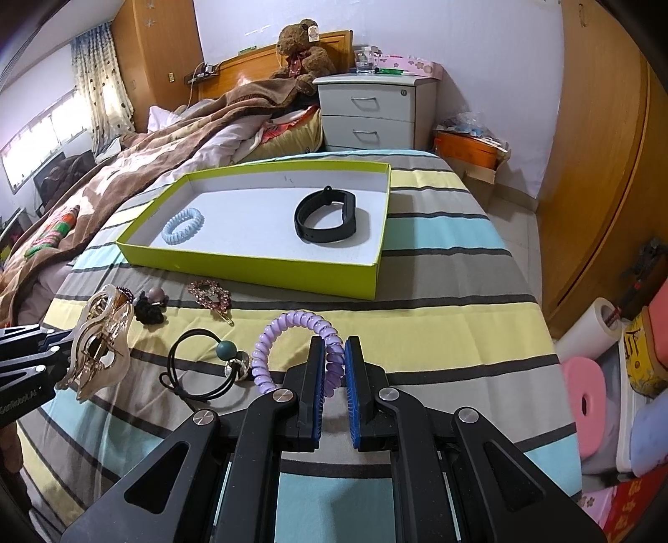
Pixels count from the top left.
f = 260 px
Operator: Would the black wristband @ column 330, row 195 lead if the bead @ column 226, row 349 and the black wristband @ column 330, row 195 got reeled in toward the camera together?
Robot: no
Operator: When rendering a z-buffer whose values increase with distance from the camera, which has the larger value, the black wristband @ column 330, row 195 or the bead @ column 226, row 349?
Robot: the black wristband
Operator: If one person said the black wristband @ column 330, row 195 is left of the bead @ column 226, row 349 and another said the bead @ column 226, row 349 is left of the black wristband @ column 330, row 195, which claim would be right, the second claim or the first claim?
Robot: the second claim
